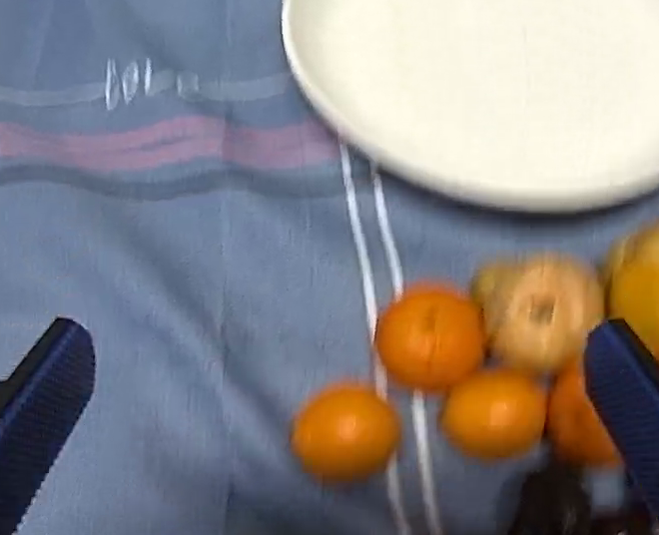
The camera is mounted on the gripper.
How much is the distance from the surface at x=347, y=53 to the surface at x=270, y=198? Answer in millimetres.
About 97 millimetres

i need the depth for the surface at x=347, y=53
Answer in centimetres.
About 32.3 centimetres

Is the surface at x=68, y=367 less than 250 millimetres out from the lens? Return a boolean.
True

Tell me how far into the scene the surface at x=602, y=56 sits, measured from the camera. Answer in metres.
About 0.318 metres

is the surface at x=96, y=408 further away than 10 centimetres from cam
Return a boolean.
True

